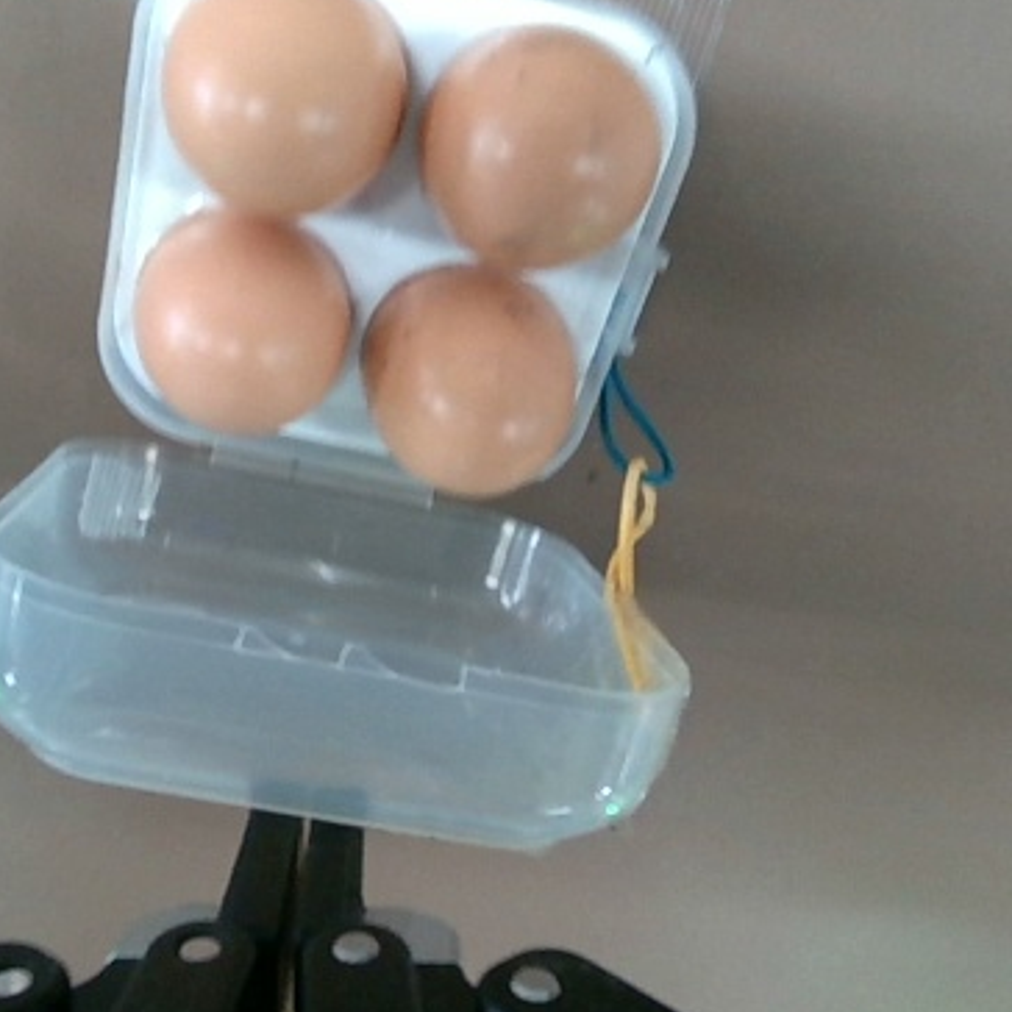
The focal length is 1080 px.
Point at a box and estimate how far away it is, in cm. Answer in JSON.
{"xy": [396, 243], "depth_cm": 20.9}
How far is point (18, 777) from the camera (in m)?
0.33
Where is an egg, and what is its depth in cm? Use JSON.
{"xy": [287, 84], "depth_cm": 17.9}
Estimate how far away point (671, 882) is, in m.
0.36
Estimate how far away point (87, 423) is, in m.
0.26
